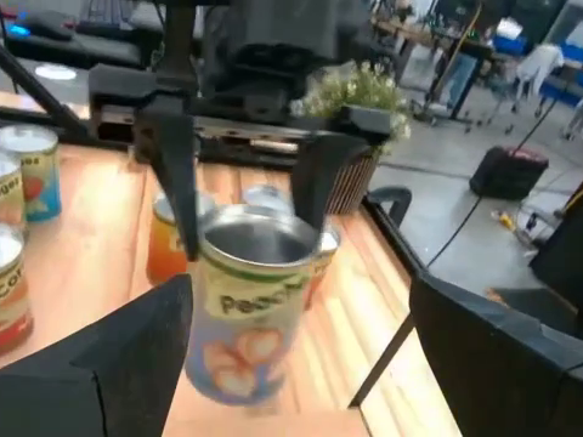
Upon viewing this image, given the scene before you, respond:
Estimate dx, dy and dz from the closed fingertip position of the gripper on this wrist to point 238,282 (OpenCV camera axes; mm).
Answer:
(-31, 13, 85)

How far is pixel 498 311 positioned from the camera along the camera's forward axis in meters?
0.08

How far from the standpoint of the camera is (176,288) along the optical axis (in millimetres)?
92

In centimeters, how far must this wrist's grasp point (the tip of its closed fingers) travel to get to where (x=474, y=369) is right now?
4.5

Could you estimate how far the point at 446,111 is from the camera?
4739mm

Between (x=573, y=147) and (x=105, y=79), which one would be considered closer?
(x=105, y=79)

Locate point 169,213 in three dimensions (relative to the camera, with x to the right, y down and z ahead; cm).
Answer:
(-12.4, -0.5, 39.2)

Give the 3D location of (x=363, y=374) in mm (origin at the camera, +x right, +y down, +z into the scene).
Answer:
(76, 166, 420)

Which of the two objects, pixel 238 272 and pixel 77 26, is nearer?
pixel 238 272

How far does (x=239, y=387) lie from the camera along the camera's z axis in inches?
8.56

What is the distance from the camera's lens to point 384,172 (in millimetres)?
3218

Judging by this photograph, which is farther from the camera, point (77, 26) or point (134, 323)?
point (77, 26)

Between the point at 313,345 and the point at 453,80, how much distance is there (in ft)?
16.01

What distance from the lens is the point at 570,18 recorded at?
505.0 centimetres

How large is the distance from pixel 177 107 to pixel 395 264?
0.48 m

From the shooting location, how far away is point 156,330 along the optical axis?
0.249ft

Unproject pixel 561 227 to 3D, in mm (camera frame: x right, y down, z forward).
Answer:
(1551, 53, 2323)

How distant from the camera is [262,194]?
0.48 m

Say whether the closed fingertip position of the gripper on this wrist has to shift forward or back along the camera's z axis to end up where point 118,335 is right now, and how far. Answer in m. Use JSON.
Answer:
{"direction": "back", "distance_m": 0.043}

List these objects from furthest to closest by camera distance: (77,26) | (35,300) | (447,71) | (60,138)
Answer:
(447,71) > (77,26) > (60,138) > (35,300)

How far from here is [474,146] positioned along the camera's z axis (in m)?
4.46

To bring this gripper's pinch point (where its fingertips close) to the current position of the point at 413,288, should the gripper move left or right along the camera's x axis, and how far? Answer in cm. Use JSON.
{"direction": "right", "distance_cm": 2.8}

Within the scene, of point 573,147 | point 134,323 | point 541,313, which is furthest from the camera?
point 573,147

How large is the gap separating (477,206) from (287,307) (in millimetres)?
3314

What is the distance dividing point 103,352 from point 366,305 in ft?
1.57

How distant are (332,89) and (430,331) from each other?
0.55 m

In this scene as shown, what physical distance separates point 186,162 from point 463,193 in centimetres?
343.7
